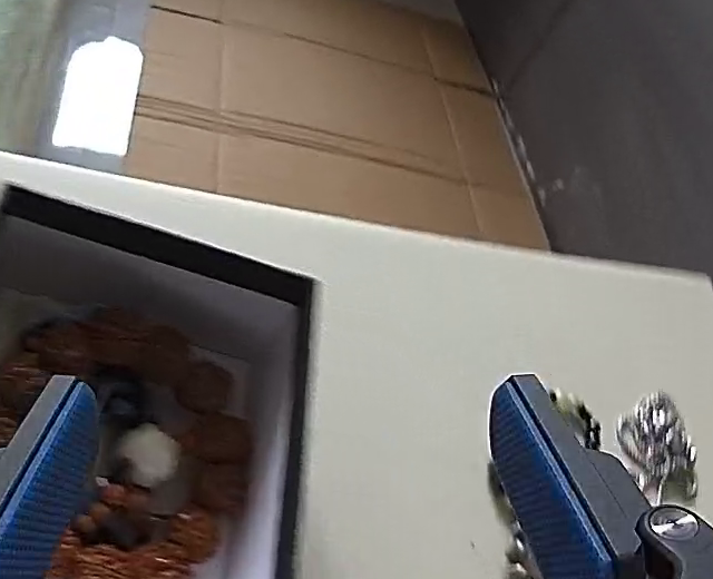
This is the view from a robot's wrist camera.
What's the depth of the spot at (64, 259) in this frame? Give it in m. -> 0.200 meters
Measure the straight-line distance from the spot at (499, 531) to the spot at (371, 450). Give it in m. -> 0.064 meters
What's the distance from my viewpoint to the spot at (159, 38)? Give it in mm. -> 1004 millimeters
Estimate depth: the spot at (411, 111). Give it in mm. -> 1163 millimeters
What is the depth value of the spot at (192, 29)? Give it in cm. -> 104.7 centimeters
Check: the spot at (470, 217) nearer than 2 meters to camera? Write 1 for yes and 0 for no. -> 1
